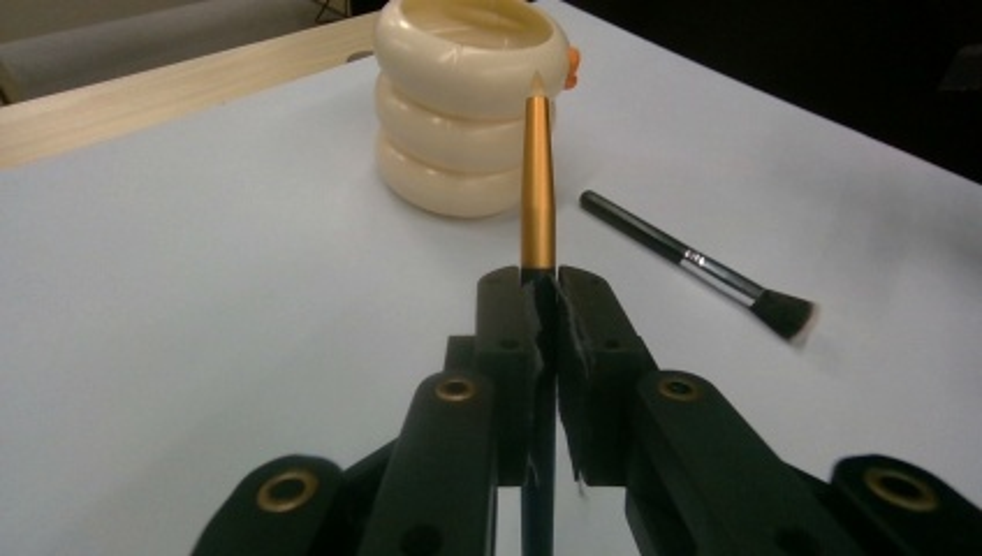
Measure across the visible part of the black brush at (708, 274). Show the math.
Physical size: about 12.4 cm
Edge pixels: (607, 223), (809, 326)
Size in pixels = sqrt((809 - 607)^2 + (326 - 223)^2) = 227 px
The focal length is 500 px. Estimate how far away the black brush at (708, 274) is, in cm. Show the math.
Distance = focal length * physical size / size in pixels = 500 * 12.4 / 227 = 27.3 cm
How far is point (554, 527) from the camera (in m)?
0.190
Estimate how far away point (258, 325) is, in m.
0.227
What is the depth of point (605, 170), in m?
0.355
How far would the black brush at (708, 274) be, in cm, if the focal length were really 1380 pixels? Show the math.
Distance = focal length * physical size / size in pixels = 1380 * 12.4 / 227 = 75.4 cm
